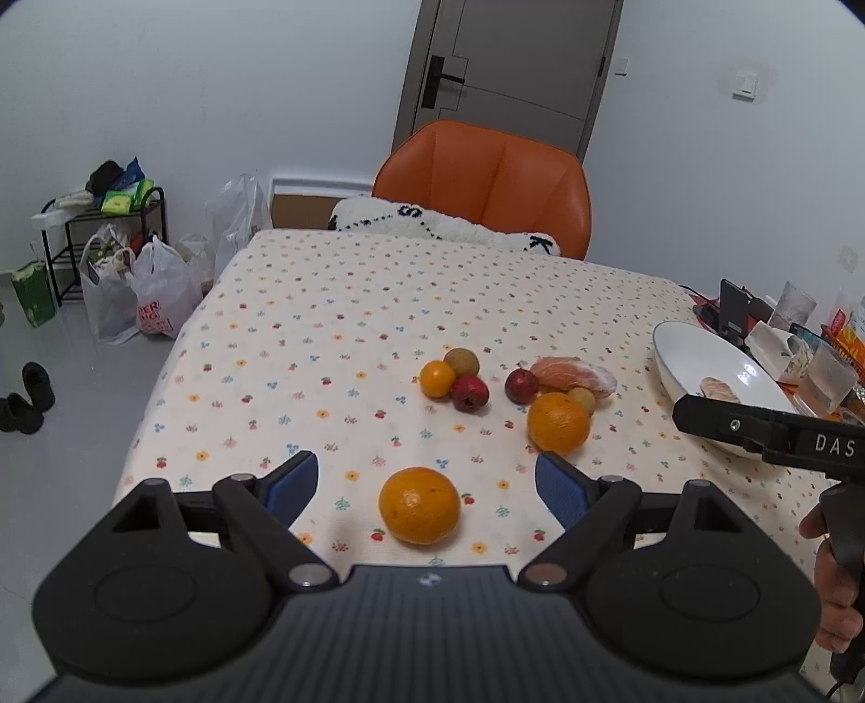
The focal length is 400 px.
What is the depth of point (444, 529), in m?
0.179
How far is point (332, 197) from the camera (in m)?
1.512
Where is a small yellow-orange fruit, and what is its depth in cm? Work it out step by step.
Pixel: (437, 378)
Endpoints: (426, 396), (446, 362)
Span in pixels = sqrt((446 - 426)^2 + (396 - 362)^2) = 39 px
True span: about 2.7 cm
Depth = focal length * true span / span in pixels = 400 * 2.7 / 39 = 27.7 cm
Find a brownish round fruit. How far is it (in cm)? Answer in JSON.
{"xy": [461, 362], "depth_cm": 28.8}
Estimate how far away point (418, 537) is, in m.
0.176
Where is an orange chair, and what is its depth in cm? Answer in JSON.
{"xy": [480, 183], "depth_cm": 83.5}
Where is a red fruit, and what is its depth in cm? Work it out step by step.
Pixel: (521, 385)
Endpoints: (513, 402), (529, 371)
Span in pixels = sqrt((529 - 513)^2 + (402 - 371)^2) = 35 px
True span: about 2.5 cm
Depth = focal length * true span / span in pixels = 400 * 2.5 / 35 = 28.6 cm
